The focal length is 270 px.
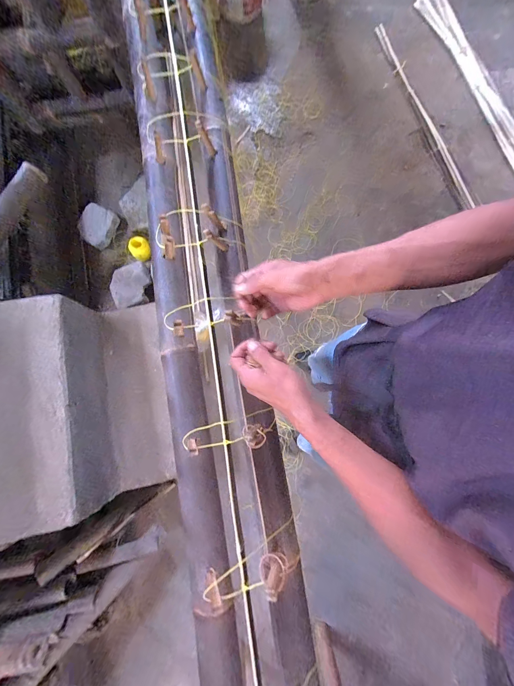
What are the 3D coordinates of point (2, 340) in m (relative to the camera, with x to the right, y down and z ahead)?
(-0.851, -0.007, 0.918)

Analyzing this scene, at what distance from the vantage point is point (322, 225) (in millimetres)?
1480

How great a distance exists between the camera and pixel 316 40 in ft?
6.145

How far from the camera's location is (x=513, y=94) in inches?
61.43

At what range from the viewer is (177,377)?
0.444m

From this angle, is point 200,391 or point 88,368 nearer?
point 200,391

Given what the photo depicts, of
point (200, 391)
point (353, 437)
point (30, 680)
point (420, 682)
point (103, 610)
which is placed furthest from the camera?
point (420, 682)

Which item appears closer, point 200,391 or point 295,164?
point 200,391

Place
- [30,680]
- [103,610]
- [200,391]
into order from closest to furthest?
[200,391] → [30,680] → [103,610]

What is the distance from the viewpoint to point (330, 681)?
0.899m

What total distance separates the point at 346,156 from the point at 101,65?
1193mm

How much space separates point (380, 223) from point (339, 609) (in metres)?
1.894

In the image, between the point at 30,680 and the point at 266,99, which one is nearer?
the point at 30,680

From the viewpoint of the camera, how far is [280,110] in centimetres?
159.1

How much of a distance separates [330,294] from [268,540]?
36.4 centimetres

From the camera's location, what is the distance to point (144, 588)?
1184 mm

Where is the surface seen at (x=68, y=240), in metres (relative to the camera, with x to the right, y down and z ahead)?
(-0.909, -0.494, 1.323)

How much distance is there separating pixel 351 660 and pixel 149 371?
143.2 centimetres

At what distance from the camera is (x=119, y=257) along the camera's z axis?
1.445m

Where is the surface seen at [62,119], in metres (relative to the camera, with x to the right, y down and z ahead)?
(-0.832, -0.953, 1.174)

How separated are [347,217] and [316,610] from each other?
73.88 inches

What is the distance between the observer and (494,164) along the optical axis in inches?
59.41

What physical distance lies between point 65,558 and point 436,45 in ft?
10.265
